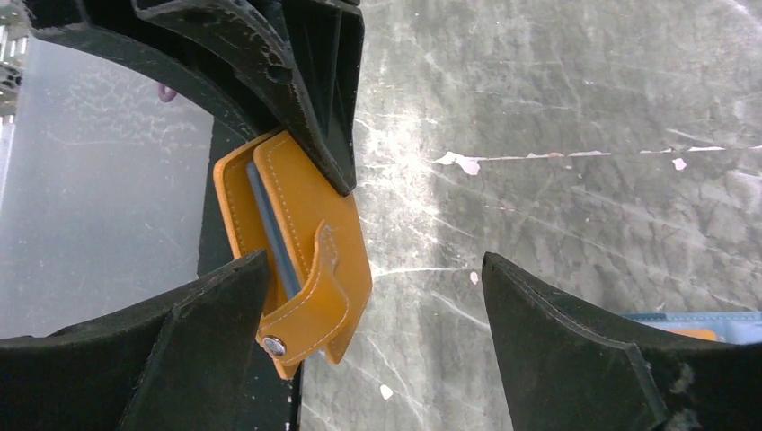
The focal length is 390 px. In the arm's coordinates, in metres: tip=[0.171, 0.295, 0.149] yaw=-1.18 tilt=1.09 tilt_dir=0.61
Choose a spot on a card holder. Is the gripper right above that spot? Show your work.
Card holder: pixel (300, 224)
Where the gripper would land: (458, 271)
Offset right in the picture: about -0.025 m
Offset up in the picture: about 0.015 m
Picture right, in the arm's axes = (cos(yaw), sin(yaw)) = (cos(-1.18), sin(-1.18)) = (0.381, -0.925)
Picture up, in the arm's axes = (-sin(yaw), cos(yaw)) = (0.925, 0.381)
Move = offset right * picture right + offset up * picture up = -0.025 * (0.381, -0.925) + 0.015 * (0.925, 0.381) = (0.004, 0.029) m
Goal = tip + move = (0.171, 0.295) + (0.004, 0.029) = (0.175, 0.324) m
Length of the move = sqrt(0.004^2 + 0.029^2) = 0.029 m
Lined up (within 0.02 m)? 0.029 >= 0.02, so no
